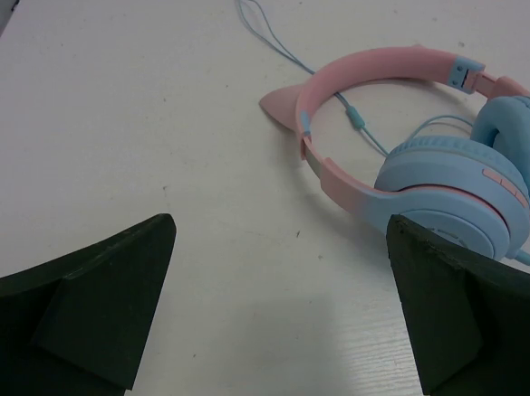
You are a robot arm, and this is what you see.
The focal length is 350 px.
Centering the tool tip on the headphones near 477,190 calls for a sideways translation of ten centimetres right.
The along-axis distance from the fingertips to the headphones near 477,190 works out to two centimetres.
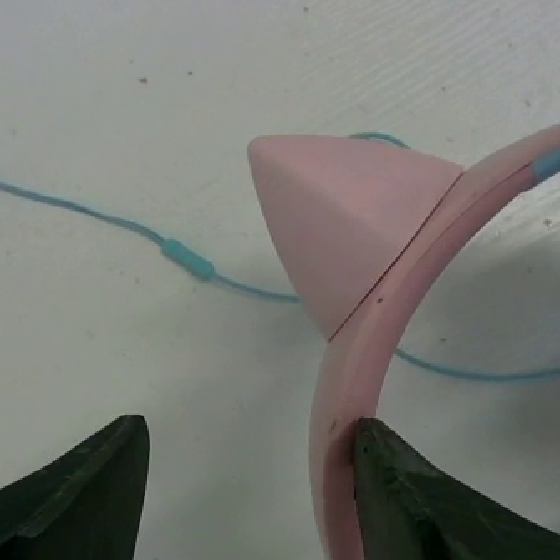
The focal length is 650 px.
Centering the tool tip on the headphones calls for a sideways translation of three centimetres right.
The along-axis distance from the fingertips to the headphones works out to three centimetres.
